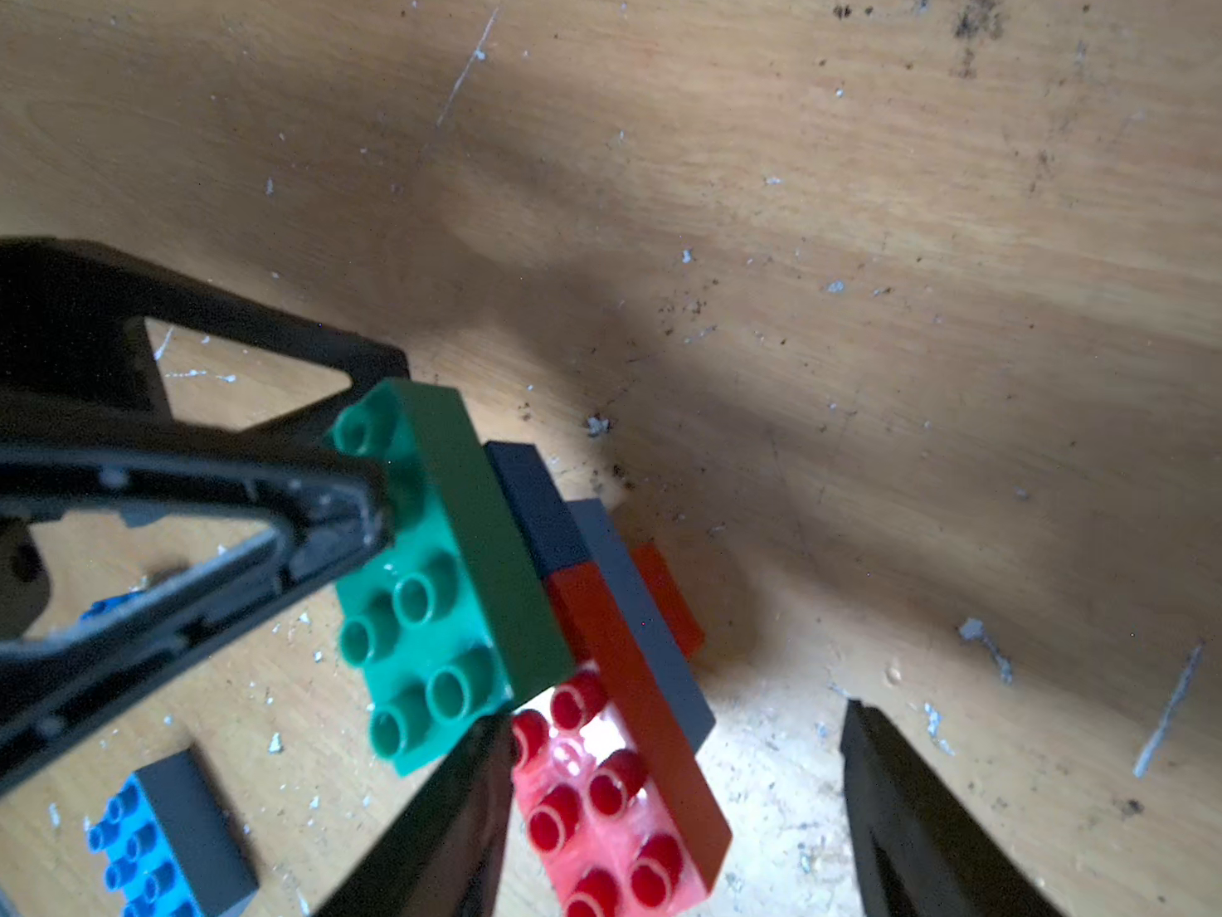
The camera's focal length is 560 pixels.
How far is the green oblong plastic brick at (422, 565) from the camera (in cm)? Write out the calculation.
Physical size ≈ 3.7 cm
Edges: (340, 601), (516, 526)
Size in pixels = sqrt((516 - 340)^2 + (601 - 526)^2) = 191 px
Distance = focal length * physical size / size in pixels = 560 * 3.7 / 191 = 10.8 cm
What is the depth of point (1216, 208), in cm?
12.8
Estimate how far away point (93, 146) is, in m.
0.290
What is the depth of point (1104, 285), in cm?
13.5
